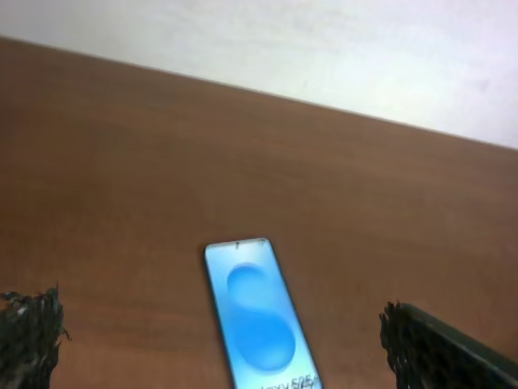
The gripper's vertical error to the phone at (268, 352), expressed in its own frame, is 19cm down.
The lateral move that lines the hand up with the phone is 3cm to the right.
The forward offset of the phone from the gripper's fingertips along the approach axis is 14cm.
